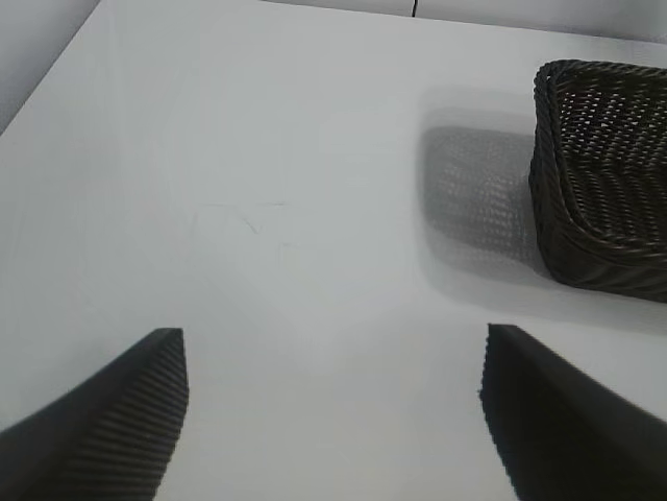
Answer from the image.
Input: Give me the depth of the spot at pixel (40, 105). Give it in meters.
Output: 0.514 m
Input: Compute the norm of the vector from the spot at pixel (40, 105) to the spot at pixel (497, 421). Give it in meters.
Output: 0.535 m
Input: Q: distance between the spot at pixel (466, 472) and the spot at pixel (399, 162)? Give it in meters.
Output: 0.276 m
Input: What depth would a depth sensor at the camera report for the spot at pixel (466, 472)? Give it in meters.
Output: 0.335 m
